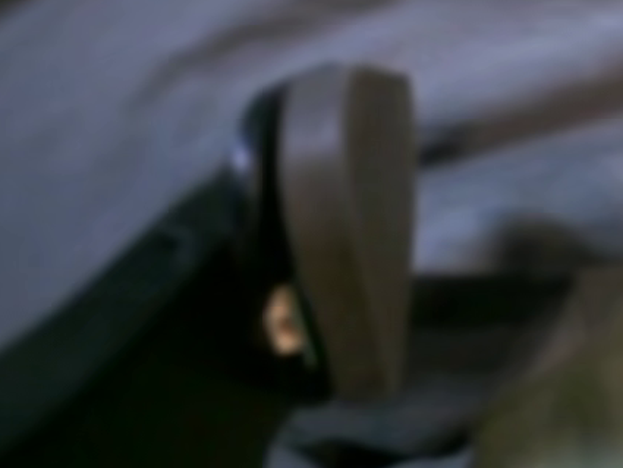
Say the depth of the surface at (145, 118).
24.0cm.
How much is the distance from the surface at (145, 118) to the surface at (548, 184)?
11.6cm.
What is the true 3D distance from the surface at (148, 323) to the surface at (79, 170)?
18.4cm.
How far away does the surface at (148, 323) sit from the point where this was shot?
7.7cm.
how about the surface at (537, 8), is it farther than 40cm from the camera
No.
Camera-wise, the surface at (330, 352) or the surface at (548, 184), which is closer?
The surface at (330, 352).
